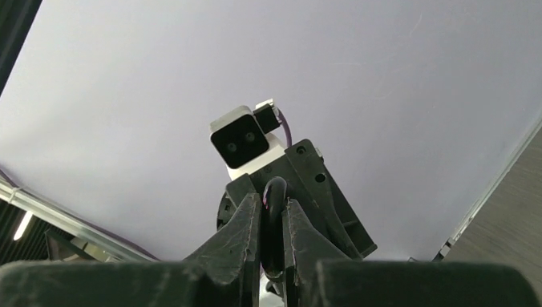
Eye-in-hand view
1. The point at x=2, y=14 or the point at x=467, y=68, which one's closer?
It's the point at x=467, y=68.
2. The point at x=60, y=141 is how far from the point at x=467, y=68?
Looks like 84.0 centimetres.
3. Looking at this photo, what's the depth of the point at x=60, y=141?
It's about 70.2 centimetres away.
